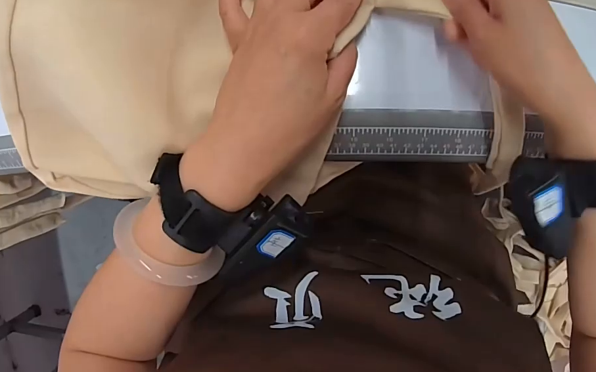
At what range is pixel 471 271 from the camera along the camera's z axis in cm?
39.1

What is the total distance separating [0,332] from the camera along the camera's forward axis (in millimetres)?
896

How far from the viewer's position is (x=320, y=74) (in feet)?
0.694

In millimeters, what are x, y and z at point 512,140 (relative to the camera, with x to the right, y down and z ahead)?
(151, -33, 256)

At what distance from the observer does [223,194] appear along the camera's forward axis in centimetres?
22.5

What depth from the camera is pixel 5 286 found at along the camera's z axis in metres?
1.145

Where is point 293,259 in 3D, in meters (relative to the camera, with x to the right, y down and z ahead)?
(-0.003, 0.059, 0.326)

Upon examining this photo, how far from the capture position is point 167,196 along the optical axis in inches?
9.10

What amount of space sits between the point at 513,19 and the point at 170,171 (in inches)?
8.46

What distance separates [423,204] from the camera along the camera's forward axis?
40.3 cm

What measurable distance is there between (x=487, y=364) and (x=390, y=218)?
22.3cm

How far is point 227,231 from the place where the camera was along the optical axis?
253mm

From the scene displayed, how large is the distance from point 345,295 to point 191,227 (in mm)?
115

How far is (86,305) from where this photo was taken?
255 millimetres

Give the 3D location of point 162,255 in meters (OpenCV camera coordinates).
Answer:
(-0.088, 0.045, 0.250)
